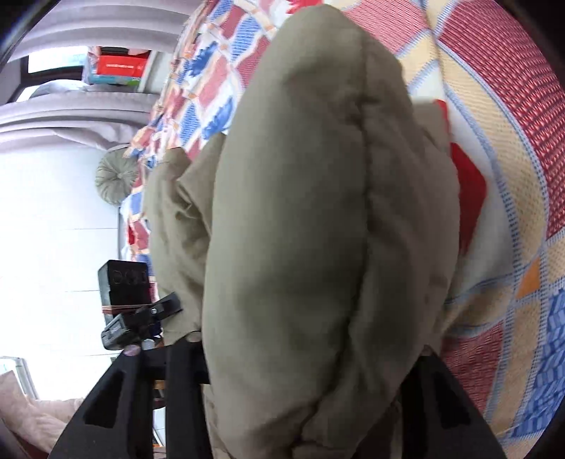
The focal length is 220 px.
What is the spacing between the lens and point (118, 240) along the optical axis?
1.053 m

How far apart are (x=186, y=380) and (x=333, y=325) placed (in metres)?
0.049

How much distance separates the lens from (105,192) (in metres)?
0.955

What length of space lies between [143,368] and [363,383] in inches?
3.01

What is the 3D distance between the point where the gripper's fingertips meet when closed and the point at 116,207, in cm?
137.5

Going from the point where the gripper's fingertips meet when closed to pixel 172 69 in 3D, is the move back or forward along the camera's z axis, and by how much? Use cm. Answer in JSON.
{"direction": "forward", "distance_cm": 43.2}

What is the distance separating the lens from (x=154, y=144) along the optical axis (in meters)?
0.715

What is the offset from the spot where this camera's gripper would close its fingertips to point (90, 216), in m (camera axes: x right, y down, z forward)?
(-1.111, -0.187, 0.806)

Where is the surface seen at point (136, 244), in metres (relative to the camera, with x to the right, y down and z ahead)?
(-0.634, 0.012, 0.840)

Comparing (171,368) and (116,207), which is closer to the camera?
(171,368)

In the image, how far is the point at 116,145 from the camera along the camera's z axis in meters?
0.937

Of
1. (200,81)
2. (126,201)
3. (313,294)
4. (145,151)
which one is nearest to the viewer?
(313,294)

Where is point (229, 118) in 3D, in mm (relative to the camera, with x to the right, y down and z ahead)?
(-78, -206, 316)

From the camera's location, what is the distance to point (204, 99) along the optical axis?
1.367 feet

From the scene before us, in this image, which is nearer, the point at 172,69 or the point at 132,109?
the point at 172,69

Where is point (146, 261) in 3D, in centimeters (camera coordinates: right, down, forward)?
(-55.5, 8.4, 80.2)

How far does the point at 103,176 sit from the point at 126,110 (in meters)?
0.414

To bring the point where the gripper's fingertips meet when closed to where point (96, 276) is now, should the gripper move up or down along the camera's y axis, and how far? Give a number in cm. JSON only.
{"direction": "down", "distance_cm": 17.1}

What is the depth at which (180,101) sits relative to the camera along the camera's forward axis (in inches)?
18.44

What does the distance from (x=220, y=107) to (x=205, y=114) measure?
8.6 cm

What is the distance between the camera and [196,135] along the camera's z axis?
45.7 cm

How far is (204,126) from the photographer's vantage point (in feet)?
1.356

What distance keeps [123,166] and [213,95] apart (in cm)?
98.7

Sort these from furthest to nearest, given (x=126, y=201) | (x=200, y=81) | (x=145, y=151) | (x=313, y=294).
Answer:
(x=126, y=201) → (x=145, y=151) → (x=200, y=81) → (x=313, y=294)

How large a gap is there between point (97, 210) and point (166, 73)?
900 mm

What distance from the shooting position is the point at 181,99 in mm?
464
